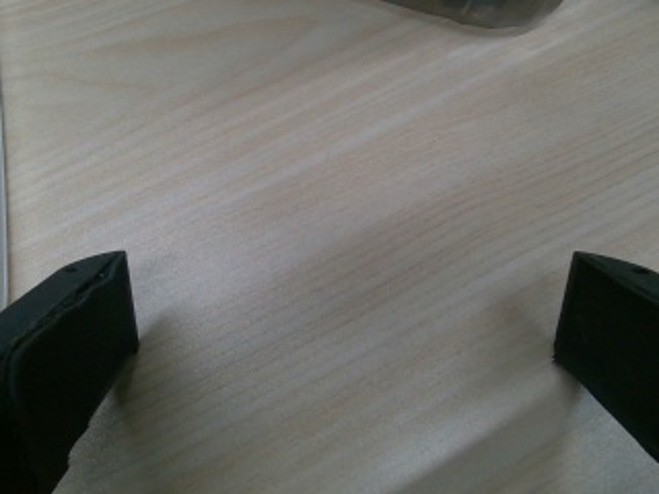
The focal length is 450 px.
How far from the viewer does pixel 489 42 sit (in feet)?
0.470

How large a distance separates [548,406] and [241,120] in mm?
104

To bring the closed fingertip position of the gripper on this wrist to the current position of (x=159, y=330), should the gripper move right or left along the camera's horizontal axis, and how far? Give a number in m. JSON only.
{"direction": "left", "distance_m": 0.042}

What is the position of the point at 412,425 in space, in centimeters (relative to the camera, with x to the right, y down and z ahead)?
(1.7, 3.7, 9.3)

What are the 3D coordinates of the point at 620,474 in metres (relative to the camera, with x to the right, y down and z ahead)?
(0.058, 0.045, 0.091)

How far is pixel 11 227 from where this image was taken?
109 millimetres

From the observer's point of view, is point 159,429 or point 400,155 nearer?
point 159,429

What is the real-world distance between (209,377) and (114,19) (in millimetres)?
123

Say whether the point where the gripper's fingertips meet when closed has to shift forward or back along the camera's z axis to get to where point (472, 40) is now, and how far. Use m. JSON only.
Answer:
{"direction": "forward", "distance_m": 0.030}

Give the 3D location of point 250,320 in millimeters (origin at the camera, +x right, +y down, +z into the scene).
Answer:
(-18, 17, 102)

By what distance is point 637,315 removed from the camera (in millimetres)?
71

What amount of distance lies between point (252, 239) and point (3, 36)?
0.113 m

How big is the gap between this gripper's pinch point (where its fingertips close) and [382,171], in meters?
0.030

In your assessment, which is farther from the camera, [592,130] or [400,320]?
[592,130]

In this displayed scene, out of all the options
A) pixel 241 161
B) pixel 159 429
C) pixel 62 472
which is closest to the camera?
pixel 62 472

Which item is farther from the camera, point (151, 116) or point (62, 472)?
point (151, 116)

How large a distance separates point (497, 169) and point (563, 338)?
4.8 cm

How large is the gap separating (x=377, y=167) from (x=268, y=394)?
64 millimetres

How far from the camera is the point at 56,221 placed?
11.0cm

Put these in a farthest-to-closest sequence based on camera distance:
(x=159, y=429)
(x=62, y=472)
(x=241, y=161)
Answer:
(x=241, y=161)
(x=159, y=429)
(x=62, y=472)

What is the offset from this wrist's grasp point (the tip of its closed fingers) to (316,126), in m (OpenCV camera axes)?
(-0.007, -0.042, 0.013)

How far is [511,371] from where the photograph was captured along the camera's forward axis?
0.099 m

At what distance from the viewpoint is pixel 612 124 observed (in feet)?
0.428

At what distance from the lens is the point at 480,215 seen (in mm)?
116

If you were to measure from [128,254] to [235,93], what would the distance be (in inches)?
2.24

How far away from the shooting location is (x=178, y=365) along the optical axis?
9.7cm

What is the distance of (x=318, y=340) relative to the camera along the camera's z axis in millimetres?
100
